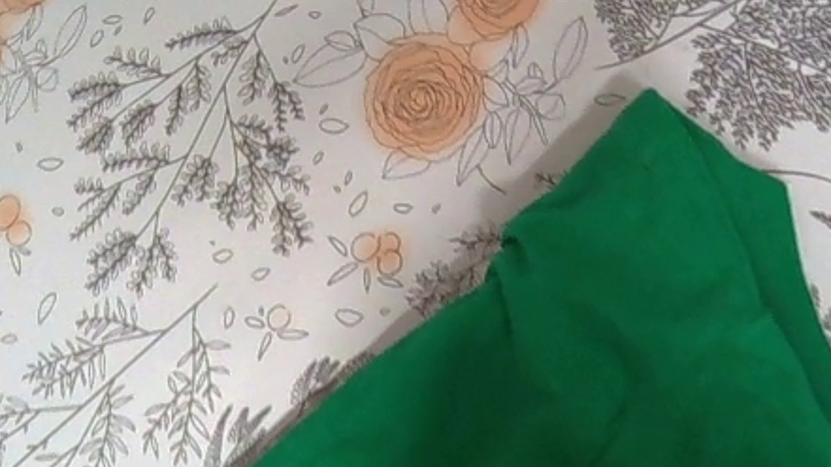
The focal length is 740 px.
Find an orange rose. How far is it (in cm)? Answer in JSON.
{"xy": [426, 85], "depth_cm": 23.7}
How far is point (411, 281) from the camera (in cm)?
23.3
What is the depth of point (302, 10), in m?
0.246
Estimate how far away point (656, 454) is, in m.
0.201
